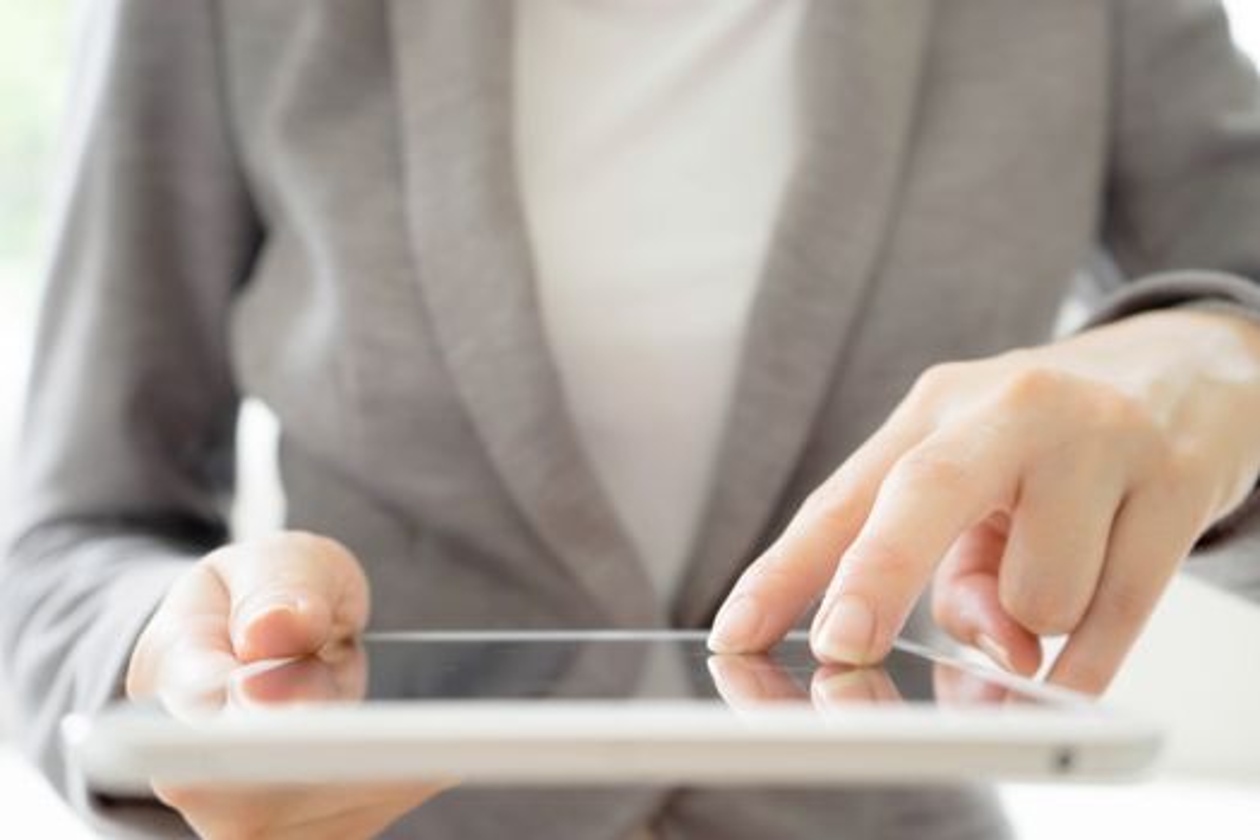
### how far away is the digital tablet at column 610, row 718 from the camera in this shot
377 mm

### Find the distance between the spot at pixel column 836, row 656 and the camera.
466 mm

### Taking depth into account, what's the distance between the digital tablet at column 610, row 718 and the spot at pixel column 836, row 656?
99 mm

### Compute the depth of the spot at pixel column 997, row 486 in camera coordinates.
490 mm

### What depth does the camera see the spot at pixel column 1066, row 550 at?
498 mm

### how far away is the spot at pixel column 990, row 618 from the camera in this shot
535 mm

